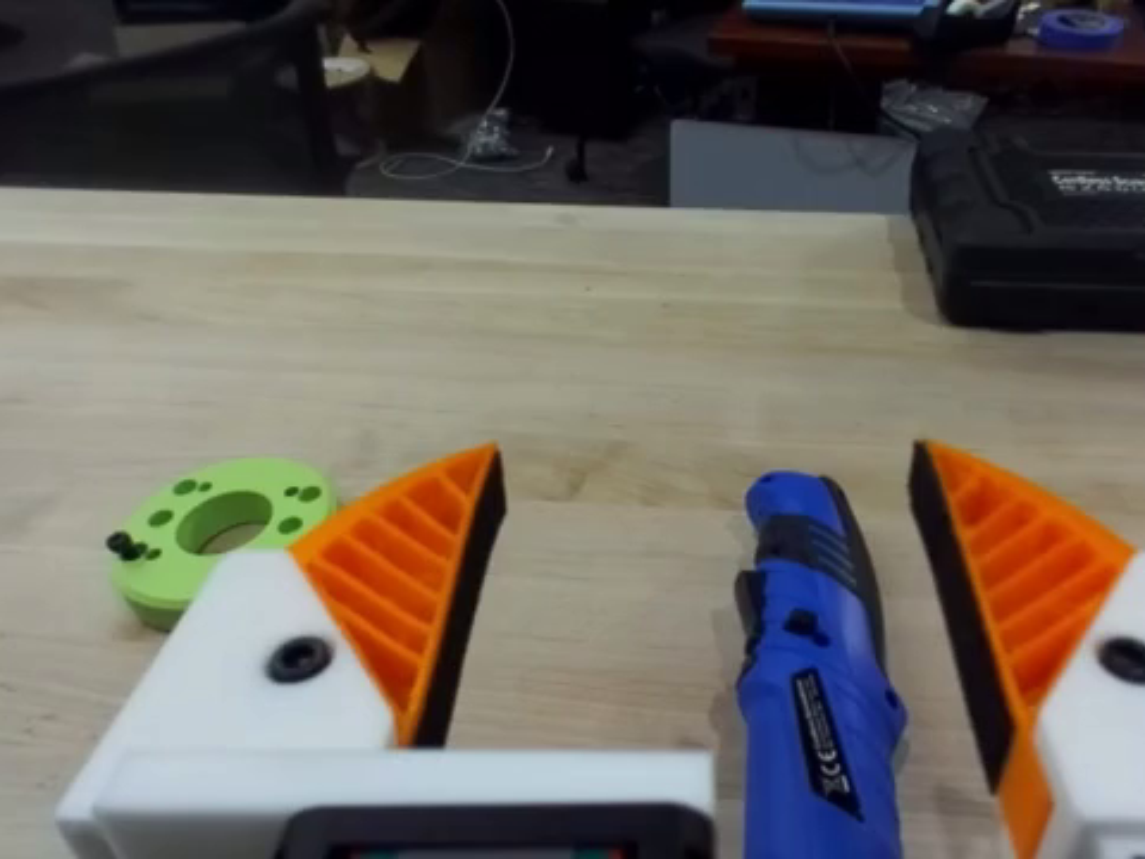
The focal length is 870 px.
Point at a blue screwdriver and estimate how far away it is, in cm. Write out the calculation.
Pixel: (817, 657)
Opposite edges: (742, 666), (885, 663)
Apparent span = √((885 - 742)² + (666 - 663)²) = 143 px
Physical span ≈ 4.9 cm
Distance = focal length × physical span / apparent span = 870 × 4.9 / 143 = 29.8 cm
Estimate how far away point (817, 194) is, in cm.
155.6
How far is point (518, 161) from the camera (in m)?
2.90
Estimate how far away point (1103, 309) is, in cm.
50.1
